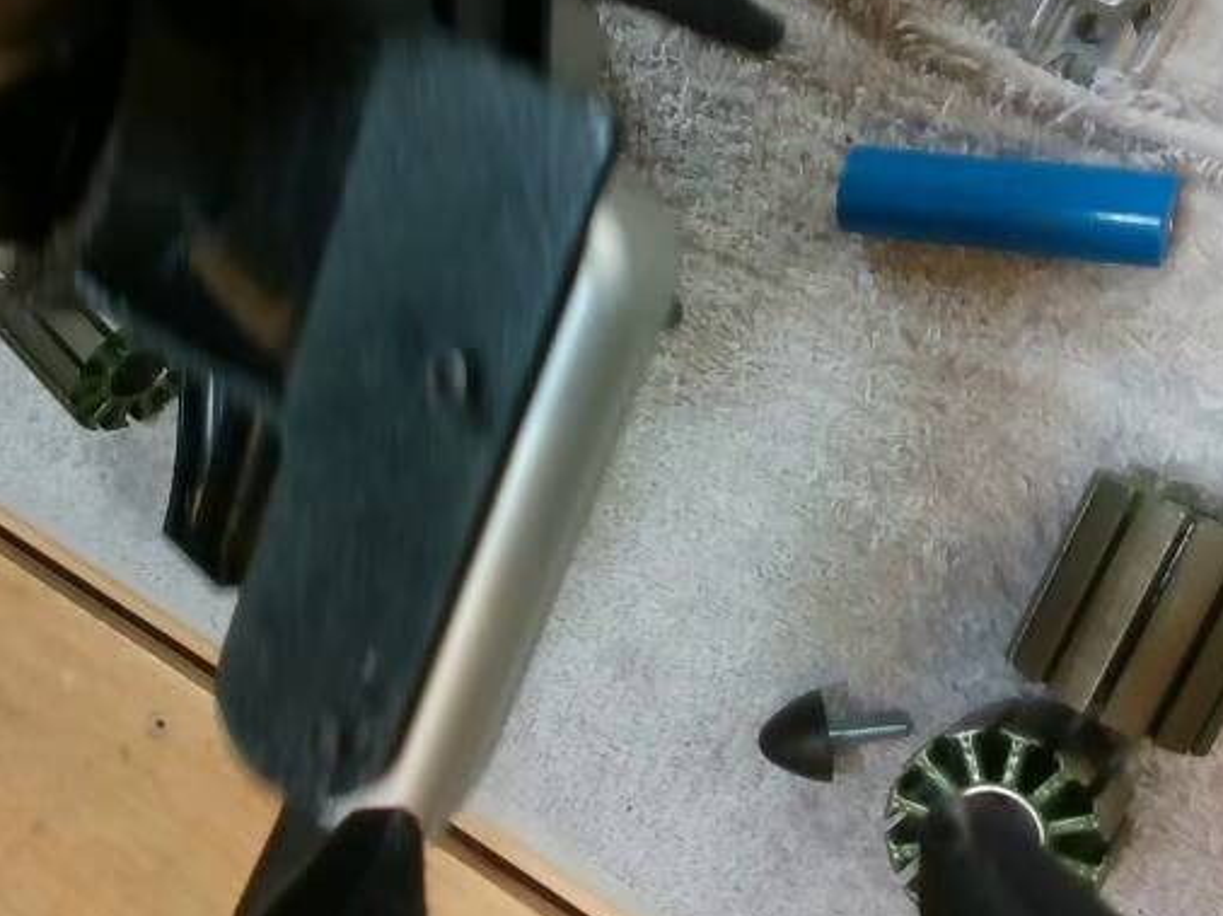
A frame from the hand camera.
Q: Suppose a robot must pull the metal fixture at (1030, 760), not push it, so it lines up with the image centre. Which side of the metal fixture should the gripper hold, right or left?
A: Left
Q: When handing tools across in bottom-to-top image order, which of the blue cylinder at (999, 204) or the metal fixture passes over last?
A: The blue cylinder
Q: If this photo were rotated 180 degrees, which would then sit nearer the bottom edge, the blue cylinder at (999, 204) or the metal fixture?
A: The blue cylinder
